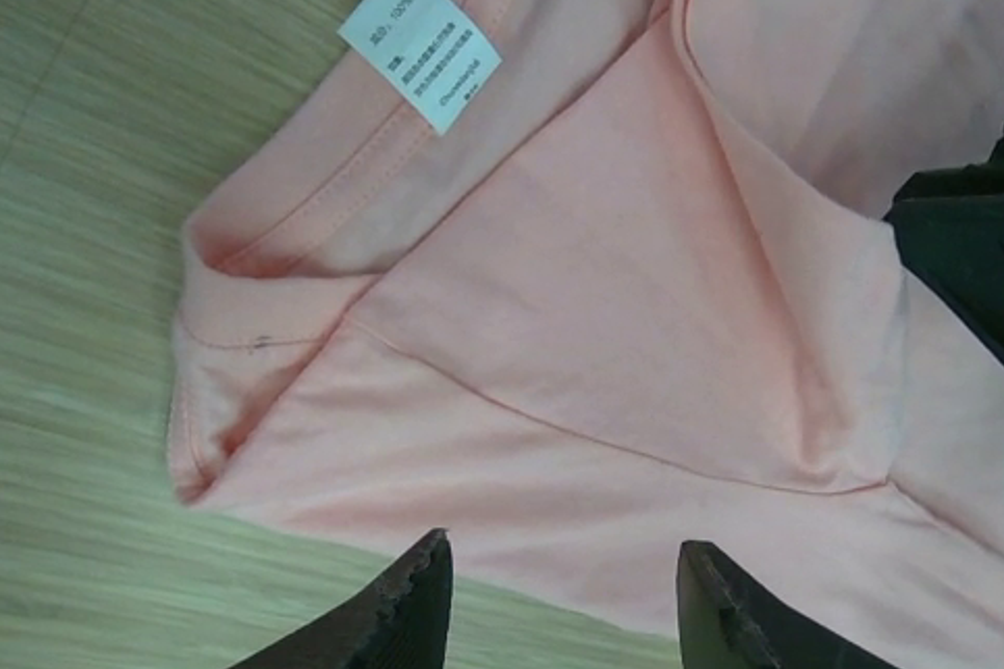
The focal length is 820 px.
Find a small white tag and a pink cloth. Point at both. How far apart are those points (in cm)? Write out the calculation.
Small white tag: pixel (408, 28), depth: about 20.0 cm
Pink cloth: pixel (601, 327), depth: about 26.2 cm
Gap in the image plane: about 8.2 cm
Depth gap = 26.2 - 20.0 = 6.2 cm
Straight-line distance = sqrt(gap in the image plane^2 + depth gap^2) = sqrt(8.2^2 + 6.2^2) = 10.3 cm
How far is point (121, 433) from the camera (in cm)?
22.1
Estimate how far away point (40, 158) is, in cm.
18.9
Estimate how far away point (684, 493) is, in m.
0.303
